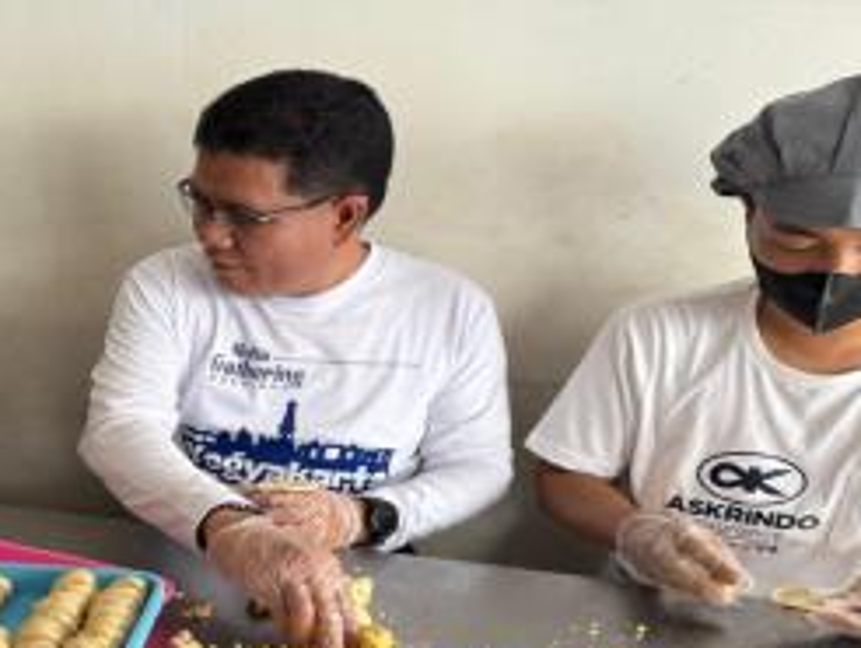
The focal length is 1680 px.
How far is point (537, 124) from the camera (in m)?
2.01
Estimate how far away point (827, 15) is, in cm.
189.1
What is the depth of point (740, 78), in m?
1.93
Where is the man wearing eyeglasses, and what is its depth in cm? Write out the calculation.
Position in the image: (299, 359)
Edges: (278, 71), (313, 646)
Apparent size = √((313 − 278)² + (646 − 71)²) = 576 px
Actual size ≈ 67.0 cm
Distance = focal length × actual size ÷ apparent size = 1680 × 67.0 ÷ 576 = 195.4 cm
